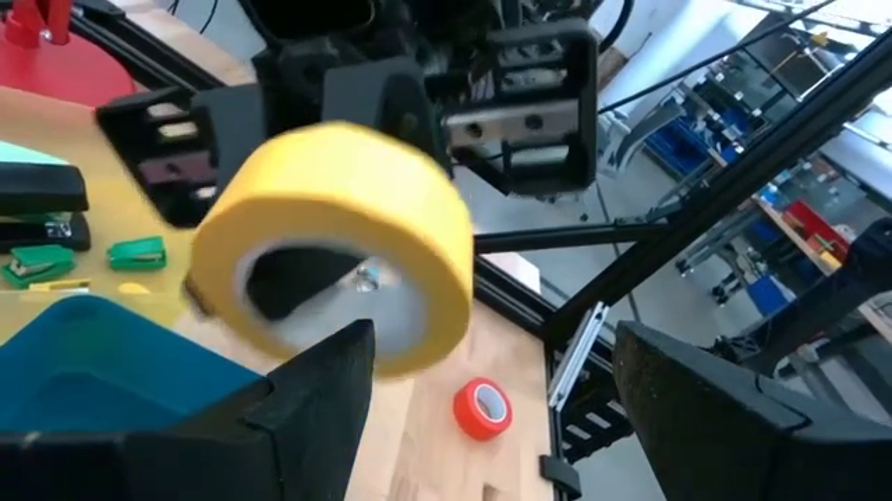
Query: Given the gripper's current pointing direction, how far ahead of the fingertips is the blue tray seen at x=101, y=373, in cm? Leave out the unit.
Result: 15.2
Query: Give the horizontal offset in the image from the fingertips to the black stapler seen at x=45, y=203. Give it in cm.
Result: 28.1 left
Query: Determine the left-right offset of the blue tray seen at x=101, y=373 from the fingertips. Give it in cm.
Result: 24.1 left
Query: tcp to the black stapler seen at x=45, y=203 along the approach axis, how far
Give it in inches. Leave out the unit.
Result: 7.7
